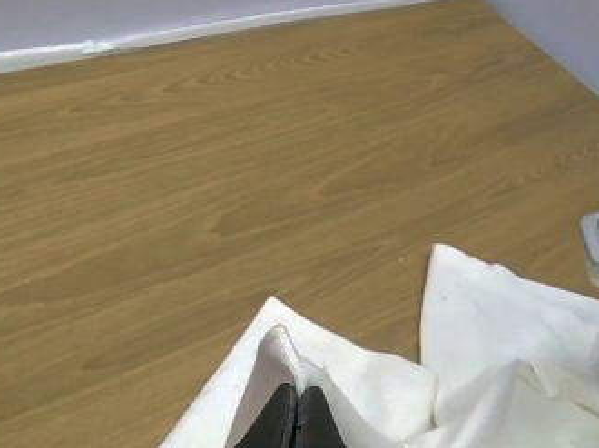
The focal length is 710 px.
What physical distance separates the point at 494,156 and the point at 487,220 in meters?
0.101

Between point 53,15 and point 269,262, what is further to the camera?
point 53,15

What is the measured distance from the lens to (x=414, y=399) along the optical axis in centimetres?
48.3

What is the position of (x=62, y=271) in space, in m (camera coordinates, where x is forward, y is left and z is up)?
(0.505, 0.166, -0.034)

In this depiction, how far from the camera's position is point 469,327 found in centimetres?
54.8

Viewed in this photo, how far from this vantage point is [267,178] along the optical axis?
24.51 inches

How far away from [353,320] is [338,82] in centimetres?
31.0

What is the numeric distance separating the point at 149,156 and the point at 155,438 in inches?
10.30

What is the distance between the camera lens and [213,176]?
23.96 inches

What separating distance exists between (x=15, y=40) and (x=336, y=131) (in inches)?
11.87

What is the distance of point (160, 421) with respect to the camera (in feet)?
1.435

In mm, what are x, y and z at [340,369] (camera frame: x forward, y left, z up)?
(490, -29, -102)

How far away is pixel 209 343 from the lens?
19.19 inches

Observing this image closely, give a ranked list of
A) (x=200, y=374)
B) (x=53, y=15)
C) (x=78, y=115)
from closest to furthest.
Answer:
(x=200, y=374), (x=78, y=115), (x=53, y=15)

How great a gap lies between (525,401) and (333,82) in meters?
0.403

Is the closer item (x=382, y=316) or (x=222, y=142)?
(x=382, y=316)

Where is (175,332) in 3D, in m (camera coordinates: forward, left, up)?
(0.487, 0.085, -0.075)

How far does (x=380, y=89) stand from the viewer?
2.506 feet

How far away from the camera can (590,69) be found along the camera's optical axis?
3.012 ft

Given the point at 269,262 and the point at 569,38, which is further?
the point at 569,38

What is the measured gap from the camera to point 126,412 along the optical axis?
0.438 metres

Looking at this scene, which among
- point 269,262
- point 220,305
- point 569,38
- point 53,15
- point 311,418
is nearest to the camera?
point 311,418

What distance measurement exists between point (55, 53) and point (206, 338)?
0.341 m
